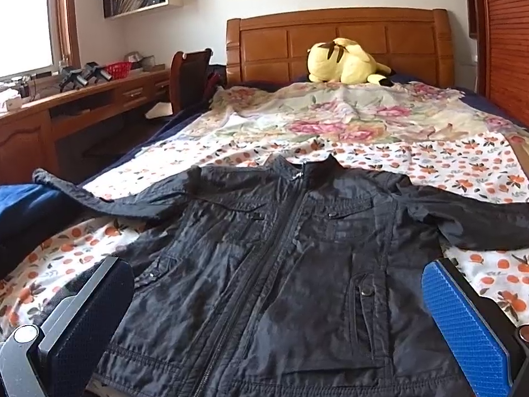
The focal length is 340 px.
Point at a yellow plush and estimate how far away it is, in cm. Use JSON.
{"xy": [340, 60], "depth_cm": 182.4}
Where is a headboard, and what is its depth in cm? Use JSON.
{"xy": [411, 40], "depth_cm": 190.0}
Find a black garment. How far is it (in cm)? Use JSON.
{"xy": [275, 314], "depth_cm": 36.5}
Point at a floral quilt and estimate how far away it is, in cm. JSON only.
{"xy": [380, 121], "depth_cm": 126.0}
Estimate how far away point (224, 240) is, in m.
0.572
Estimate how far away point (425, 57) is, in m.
1.896
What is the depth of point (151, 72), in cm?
211.6
